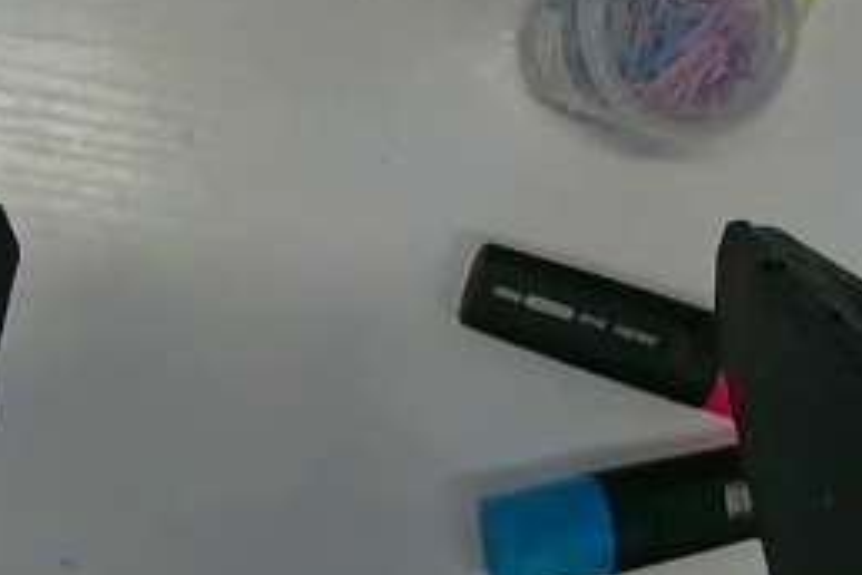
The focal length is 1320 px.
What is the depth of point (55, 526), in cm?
33.4
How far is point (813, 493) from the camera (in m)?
0.113
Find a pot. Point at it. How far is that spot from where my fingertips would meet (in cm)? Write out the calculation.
Where the fingertips would meet: pixel (353, 243), depth ≈ 14.9 cm
Pot: pixel (663, 18), depth ≈ 33.1 cm
Ahead = object depth − fingertip depth = 33.1 − 14.9 = 18.2 cm
Right of the fingertips ≈ 7.0 cm
Down from the fingertips ≈ -3.6 cm
Total distance = √(ahead² + right² + down²) = √(18.2² + 7.0² + (-3.6)²) = 19.8 cm
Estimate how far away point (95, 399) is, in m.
0.339
